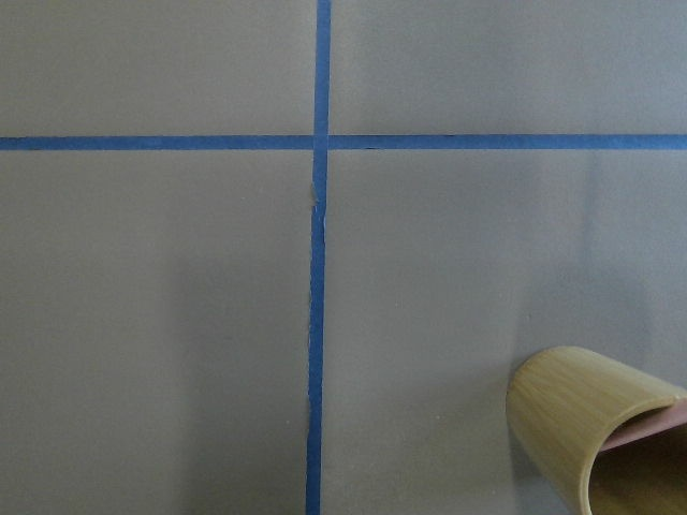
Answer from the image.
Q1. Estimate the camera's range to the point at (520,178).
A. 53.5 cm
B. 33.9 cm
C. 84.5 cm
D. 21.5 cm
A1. B. 33.9 cm

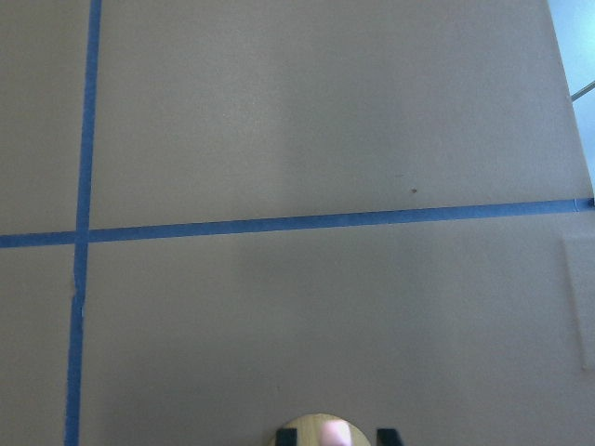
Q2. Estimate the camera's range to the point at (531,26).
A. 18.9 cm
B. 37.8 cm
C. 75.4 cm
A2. B. 37.8 cm

